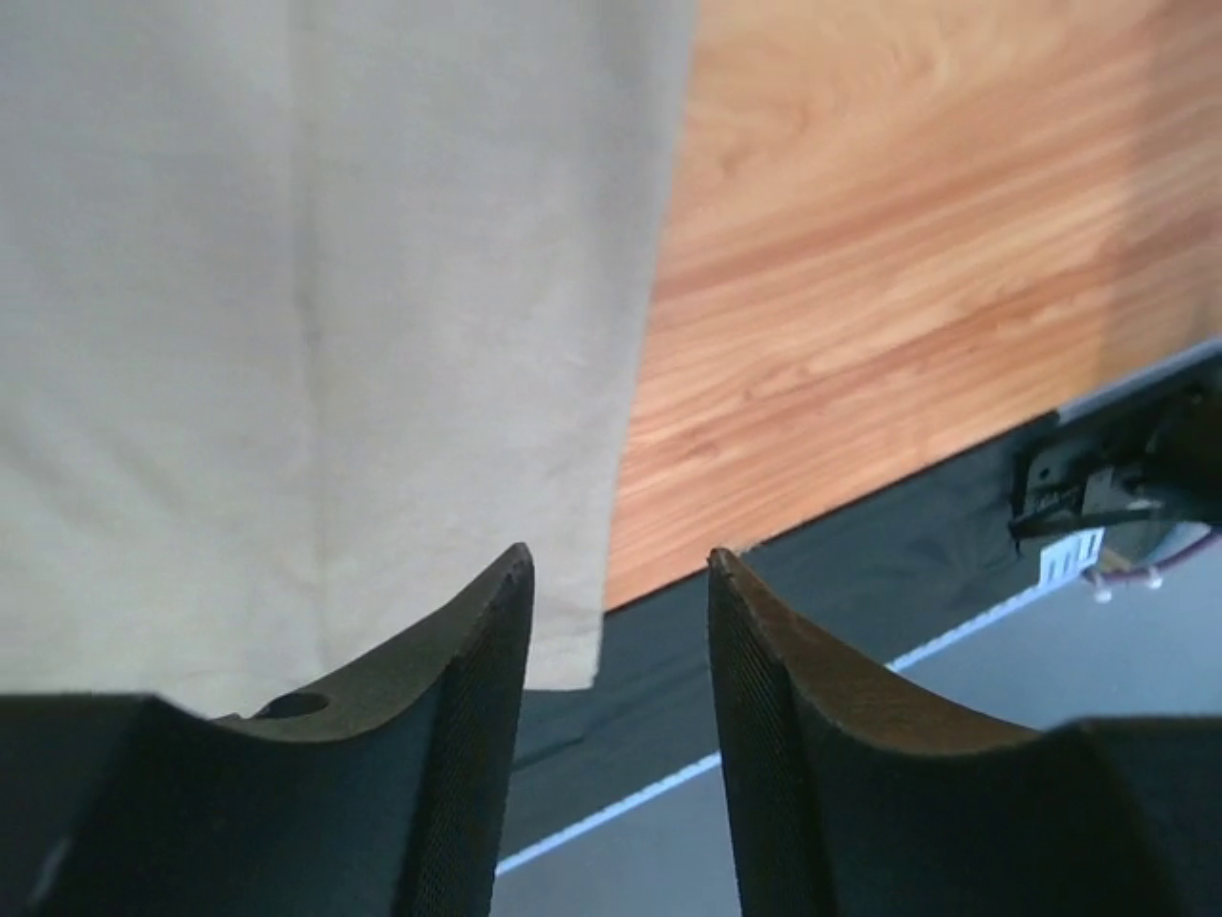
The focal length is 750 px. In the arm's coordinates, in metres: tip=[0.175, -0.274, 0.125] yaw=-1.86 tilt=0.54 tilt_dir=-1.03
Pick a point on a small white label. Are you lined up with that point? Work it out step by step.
Small white label: pixel (1072, 554)
Spot straight below the gripper: (491, 377)
Error right in the picture ≈ 0.325 m
Error up in the picture ≈ -0.153 m
Picture right, in the arm's axes = (cos(yaw), sin(yaw)) = (cos(-1.86), sin(-1.86)) = (-0.285, -0.958)
Picture up, in the arm's axes = (-sin(yaw), cos(yaw)) = (0.958, -0.285)
Move = error right × picture right + error up × picture up = 0.325 × (-0.285, -0.958) + (-0.153) × (0.958, -0.285) = (-0.239, -0.268) m
New position = tip + move = (0.175, -0.274) + (-0.239, -0.268) = (-0.064, -0.542) m
Distance to move = √((-0.239)² + (-0.268)²) = 0.359 m
Lined up (within 0.02 m)? 0.359 ≥ 0.02, so no
